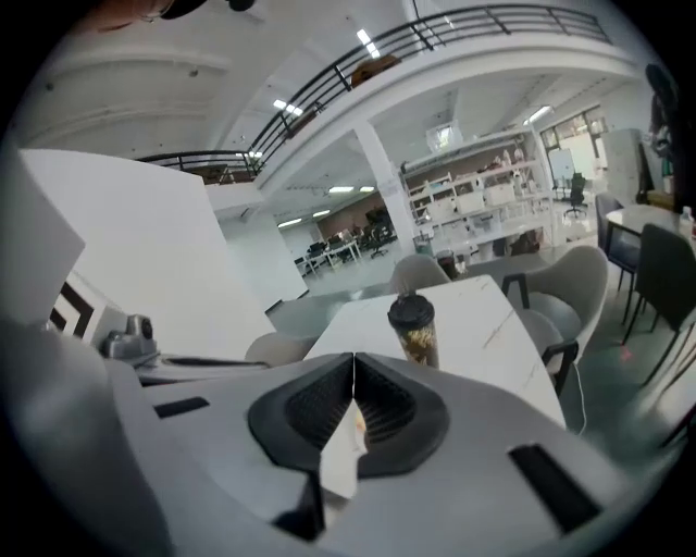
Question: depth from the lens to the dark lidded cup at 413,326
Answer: 260 millimetres

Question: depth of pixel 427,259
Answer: 883 millimetres

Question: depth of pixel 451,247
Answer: 2141 millimetres

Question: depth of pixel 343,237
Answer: 5388 millimetres

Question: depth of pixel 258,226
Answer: 4050 millimetres

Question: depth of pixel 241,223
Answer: 3710 millimetres

